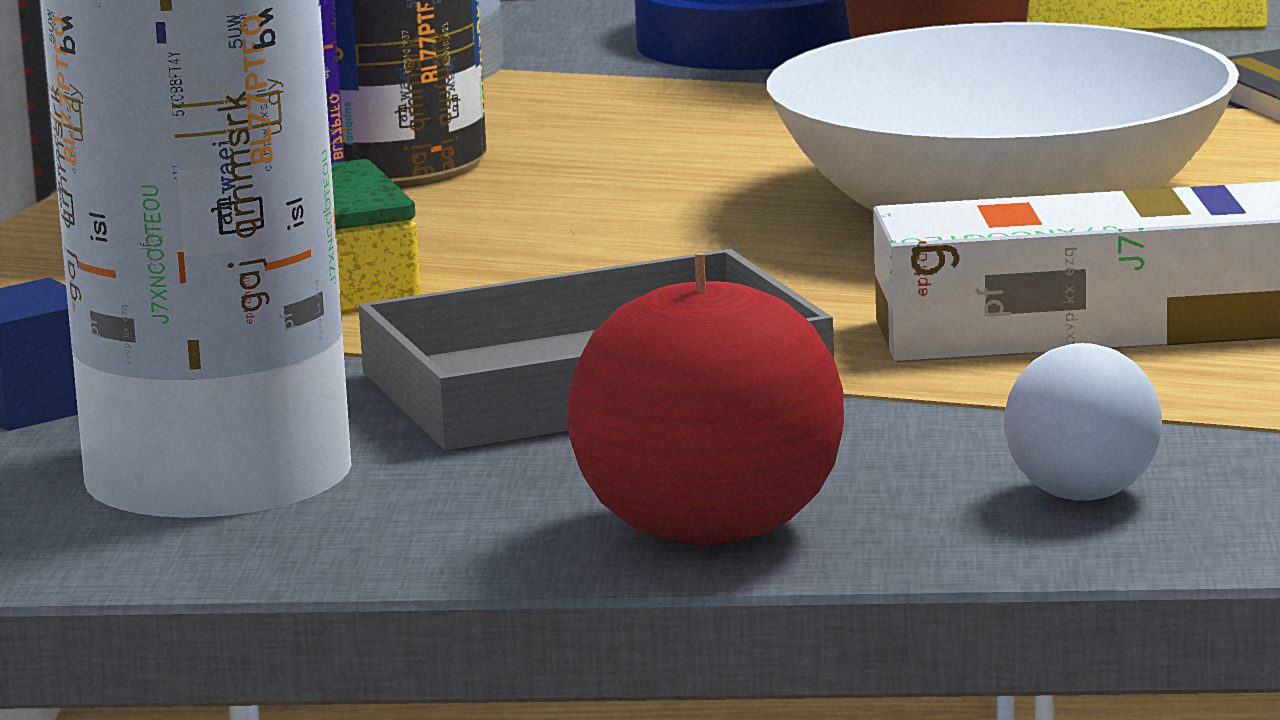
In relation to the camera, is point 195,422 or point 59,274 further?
point 59,274

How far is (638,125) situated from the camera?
4.884 ft

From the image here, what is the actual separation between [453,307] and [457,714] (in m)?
1.90

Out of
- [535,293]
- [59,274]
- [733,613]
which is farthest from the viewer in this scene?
[59,274]

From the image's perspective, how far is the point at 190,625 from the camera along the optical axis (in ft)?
3.42

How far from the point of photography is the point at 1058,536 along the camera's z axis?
3.492 feet

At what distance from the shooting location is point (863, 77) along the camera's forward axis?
1.40m

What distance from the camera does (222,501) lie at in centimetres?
110.6

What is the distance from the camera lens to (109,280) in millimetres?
1093

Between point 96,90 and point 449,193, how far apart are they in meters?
0.34

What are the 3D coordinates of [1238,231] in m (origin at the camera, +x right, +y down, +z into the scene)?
(0.179, -0.039, 1.201)

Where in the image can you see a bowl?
(1001, 100)

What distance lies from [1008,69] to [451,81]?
196 millimetres

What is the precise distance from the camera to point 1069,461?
3.505ft

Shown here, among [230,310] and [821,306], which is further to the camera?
[821,306]

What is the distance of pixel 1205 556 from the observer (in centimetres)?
104.6

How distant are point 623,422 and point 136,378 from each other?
0.15m

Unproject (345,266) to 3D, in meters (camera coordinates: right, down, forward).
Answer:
(-0.093, -0.030, 1.272)
